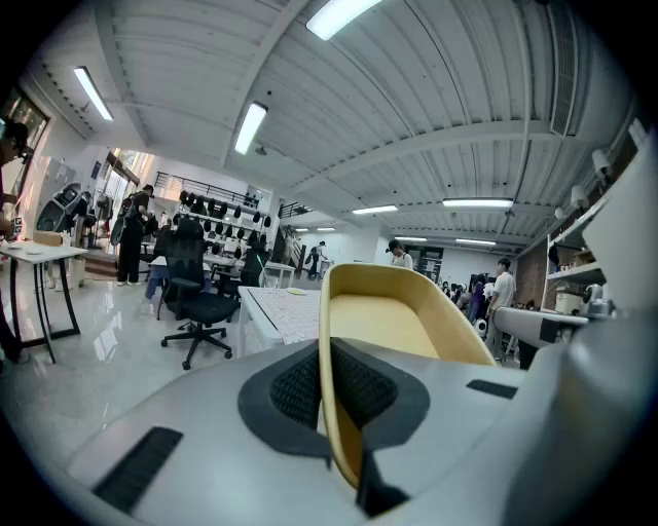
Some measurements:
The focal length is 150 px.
<question>In this image, which is closer: pixel (199, 155) or the table at pixel (284, 307)?</question>
<answer>table at pixel (284, 307)</answer>
<question>Tell me the distance between the camera and pixel (436, 253). Report lengths in m. Just the number.</question>
<answer>5.20</answer>
<question>Which sits closer to the camera, pixel (379, 229) or pixel (203, 152), in this frame?</question>
<answer>pixel (203, 152)</answer>
<question>Pixel (331, 209) is how far from the camera in m? Just the number.</question>
<answer>5.03</answer>
<question>Tell me the distance between the table at pixel (284, 307) and pixel (199, 155). Report lengths in m. Just the number.</question>
<answer>4.25</answer>
<question>Depth comparison between pixel (443, 287) and pixel (338, 226): which is farther?</question>
<answer>pixel (338, 226)</answer>
